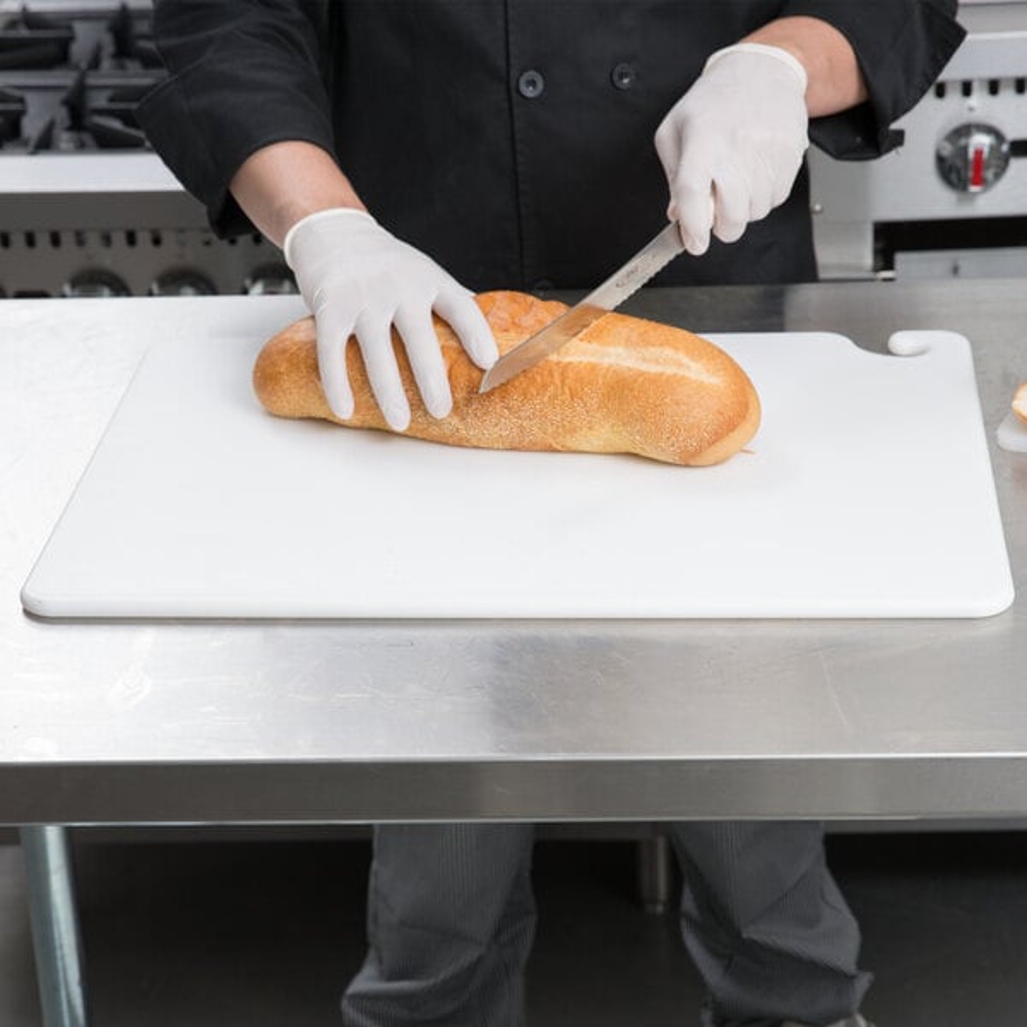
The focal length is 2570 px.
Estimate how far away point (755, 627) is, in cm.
160.4
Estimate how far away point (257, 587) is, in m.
1.63
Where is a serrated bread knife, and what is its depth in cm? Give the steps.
Pixel: (587, 308)
Edges: (478, 391), (680, 237)
Size in the image = sqrt((680 - 478)^2 + (391 - 237)^2) = 254 px
Actual size: about 17.4 cm
Distance = focal length * actual size / size in the image = 2570 * 17.4 / 254 = 176.1 cm
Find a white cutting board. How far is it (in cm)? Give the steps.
Pixel: (543, 517)
Edges: (64, 517), (995, 497)
Size in the image = sqrt((995 - 64)^2 + (517 - 497)^2) = 931 px
Actual size: about 61.4 cm
Distance = focal length * actual size / size in the image = 2570 * 61.4 / 931 = 169.5 cm
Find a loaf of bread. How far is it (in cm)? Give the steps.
Pixel: (552, 392)
Edges: (254, 372), (757, 399)
Size in the image = sqrt((757 - 254)^2 + (399 - 372)^2) = 504 px
Actual size: about 34.5 cm
Distance = focal length * actual size / size in the image = 2570 * 34.5 / 504 = 175.9 cm
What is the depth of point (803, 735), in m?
1.52
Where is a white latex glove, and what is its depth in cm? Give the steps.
Pixel: (380, 303)
Edges: (305, 218), (452, 403)
Size in the image = sqrt((452 - 305)^2 + (403 - 218)^2) = 236 px
Actual size: about 16.6 cm
Distance = focal length * actual size / size in the image = 2570 * 16.6 / 236 = 180.8 cm
